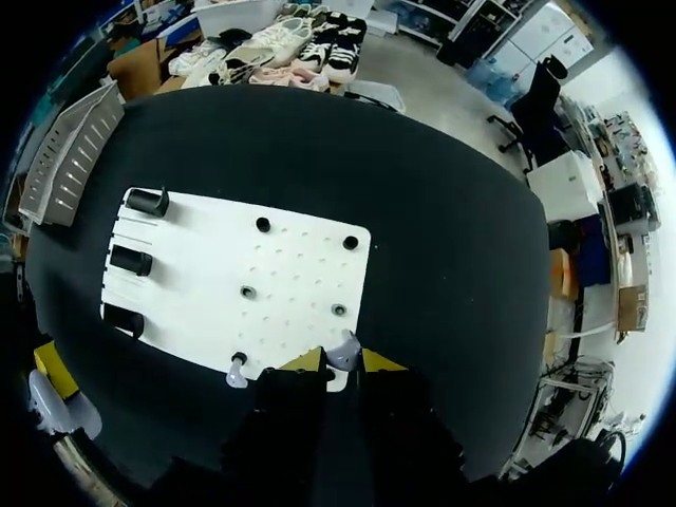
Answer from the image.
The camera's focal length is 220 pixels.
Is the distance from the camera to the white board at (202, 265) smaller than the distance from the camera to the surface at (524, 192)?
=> Yes.
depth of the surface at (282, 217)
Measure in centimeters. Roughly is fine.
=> Approximately 20 centimeters.
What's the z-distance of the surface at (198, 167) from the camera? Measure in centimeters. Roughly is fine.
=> Approximately 19 centimeters.
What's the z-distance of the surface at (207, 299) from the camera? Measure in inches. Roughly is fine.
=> Approximately 7 inches.
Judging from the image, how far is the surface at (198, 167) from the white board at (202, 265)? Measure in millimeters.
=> Approximately 115 millimeters.
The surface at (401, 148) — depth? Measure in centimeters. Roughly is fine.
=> Approximately 24 centimeters.
